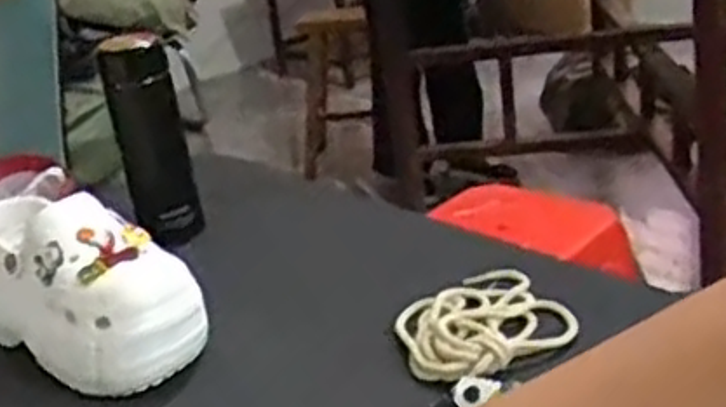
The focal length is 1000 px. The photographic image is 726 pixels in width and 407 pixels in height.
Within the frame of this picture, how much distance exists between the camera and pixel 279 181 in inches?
39.19

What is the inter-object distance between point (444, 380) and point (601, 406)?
40.2 cm

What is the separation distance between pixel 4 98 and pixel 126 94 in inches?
29.35

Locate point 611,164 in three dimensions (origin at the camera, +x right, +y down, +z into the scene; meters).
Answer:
(0.719, -0.113, 2.873)

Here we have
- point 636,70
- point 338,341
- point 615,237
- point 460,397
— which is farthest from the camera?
point 636,70

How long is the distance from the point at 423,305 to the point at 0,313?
340 millimetres

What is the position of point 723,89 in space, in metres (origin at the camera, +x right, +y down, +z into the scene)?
(0.702, -0.222, 1.928)

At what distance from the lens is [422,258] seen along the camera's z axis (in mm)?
882

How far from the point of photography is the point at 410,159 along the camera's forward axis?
2.557 metres

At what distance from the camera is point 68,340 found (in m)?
0.739

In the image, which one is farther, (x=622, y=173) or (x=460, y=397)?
(x=622, y=173)

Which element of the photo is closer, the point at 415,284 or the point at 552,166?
the point at 415,284

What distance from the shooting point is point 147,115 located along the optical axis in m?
0.935

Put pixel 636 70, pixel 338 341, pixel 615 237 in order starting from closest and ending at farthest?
pixel 338 341
pixel 615 237
pixel 636 70

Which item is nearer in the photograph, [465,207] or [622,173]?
[465,207]

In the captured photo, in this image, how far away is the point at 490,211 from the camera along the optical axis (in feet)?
5.068

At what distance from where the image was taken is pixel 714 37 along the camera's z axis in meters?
1.903

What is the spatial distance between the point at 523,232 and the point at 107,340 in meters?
0.933

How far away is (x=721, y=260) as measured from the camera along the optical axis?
205.5cm

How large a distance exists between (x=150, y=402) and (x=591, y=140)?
7.508 ft

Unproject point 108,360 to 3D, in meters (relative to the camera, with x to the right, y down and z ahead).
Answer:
(-0.178, 0.111, 0.716)

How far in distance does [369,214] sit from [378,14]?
5.919 ft

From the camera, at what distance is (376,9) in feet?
8.775
